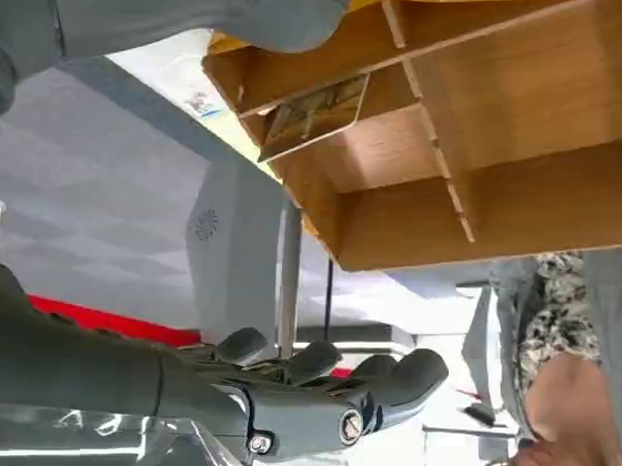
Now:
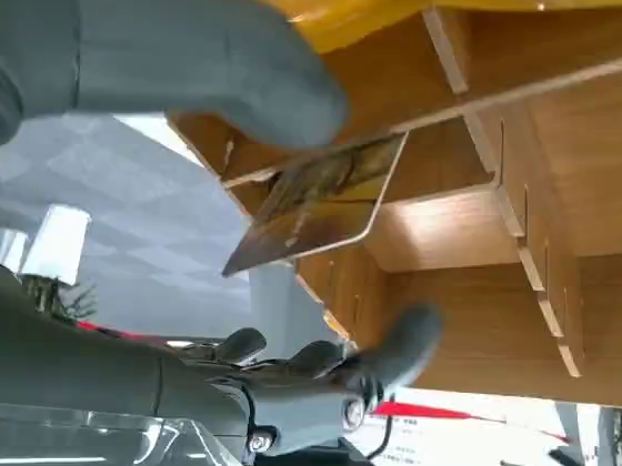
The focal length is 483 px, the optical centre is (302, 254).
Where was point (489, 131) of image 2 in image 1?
[417, 71]
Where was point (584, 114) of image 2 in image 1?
[470, 68]
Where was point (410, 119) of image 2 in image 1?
[370, 64]
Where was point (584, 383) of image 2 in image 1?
[478, 246]
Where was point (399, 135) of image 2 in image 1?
[364, 75]
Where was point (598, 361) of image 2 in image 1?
[487, 232]
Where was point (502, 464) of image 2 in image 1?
[424, 428]
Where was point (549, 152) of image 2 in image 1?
[450, 94]
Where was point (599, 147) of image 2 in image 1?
[479, 90]
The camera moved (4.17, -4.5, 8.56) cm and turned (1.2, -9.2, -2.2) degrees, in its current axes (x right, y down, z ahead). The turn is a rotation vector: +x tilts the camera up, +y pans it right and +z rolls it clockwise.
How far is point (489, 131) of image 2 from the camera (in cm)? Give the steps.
Same point in image 1: (417, 71)
Lens distortion: small
Corrected for the turn = (417, 71) rotated by (-1.2, 9.2, 2.2) degrees = (509, 79)
Shift in y = 79 - 131 = -52 px
Pixels from centre = 79 - 254 = -175 px
Depth = (focal length × move down - pixels from centre × move ahead) / shift = (483 × (-4.5) - (-175) × 8.56) / (-52) = (-2173.5 - (-1498)) / (-52) = -675.5 / (-52) = 13.0 cm
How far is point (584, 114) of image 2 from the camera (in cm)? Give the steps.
Same point in image 1: (470, 68)
Lens distortion: small
Corrected for the turn = (470, 68) rotated by (-1.2, 9.2, 2.2) degrees = (569, 75)
Shift in y = 75 - 114 = -39 px
Pixels from centre = 75 - 254 = -179 px
Depth = (focal length × move down - pixels from centre × move ahead) / shift = (483 × (-4.5) - (-179) × 8.56) / (-39) = (-2173.5 - (-1532.24)) / (-39) = -641.26 / (-39) = 16.4 cm
